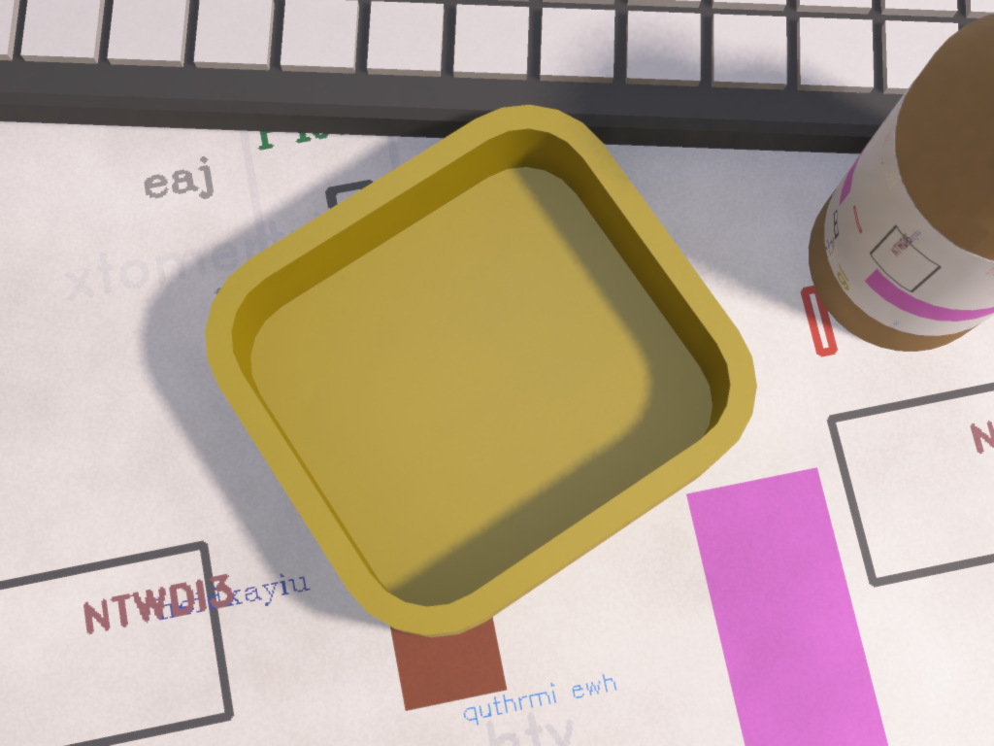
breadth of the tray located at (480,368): 9.4 cm
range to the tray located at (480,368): 28.7 cm
